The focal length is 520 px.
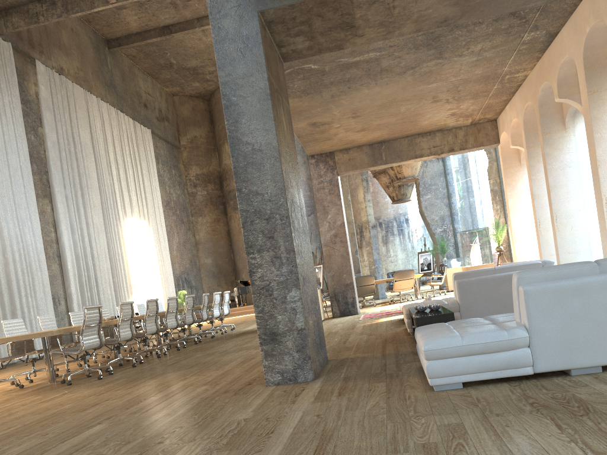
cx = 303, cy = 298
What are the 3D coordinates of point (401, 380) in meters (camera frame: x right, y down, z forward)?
(0.76, 0.64, 4.04)

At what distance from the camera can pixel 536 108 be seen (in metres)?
8.83

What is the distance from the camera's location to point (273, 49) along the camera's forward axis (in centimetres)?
509

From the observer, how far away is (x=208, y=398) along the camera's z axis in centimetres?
452

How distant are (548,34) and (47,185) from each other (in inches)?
534

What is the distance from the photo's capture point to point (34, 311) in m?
13.7

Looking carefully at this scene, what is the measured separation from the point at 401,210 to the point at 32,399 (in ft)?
70.2

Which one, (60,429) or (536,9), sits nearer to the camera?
(60,429)

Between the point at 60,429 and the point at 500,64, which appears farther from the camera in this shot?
the point at 500,64

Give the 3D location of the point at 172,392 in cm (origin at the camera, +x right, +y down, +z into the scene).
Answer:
(-129, 93, 512)

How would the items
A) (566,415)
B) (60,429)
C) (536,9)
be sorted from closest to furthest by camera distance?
(566,415), (60,429), (536,9)

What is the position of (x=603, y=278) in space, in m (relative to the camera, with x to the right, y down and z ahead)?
(1.91, -0.13, 3.32)

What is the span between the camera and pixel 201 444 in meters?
3.08

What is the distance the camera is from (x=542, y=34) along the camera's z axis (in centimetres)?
735

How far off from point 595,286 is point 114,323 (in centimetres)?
681

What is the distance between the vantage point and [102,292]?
17169 mm

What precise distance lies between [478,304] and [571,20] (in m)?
4.01

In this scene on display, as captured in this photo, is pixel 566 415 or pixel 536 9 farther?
pixel 536 9

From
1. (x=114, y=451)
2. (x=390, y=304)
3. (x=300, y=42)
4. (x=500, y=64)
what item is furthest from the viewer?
(x=390, y=304)

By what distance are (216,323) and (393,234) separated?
10.5 meters

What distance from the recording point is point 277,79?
5073mm

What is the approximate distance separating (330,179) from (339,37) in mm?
6925

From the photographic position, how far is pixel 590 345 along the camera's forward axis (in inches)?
131
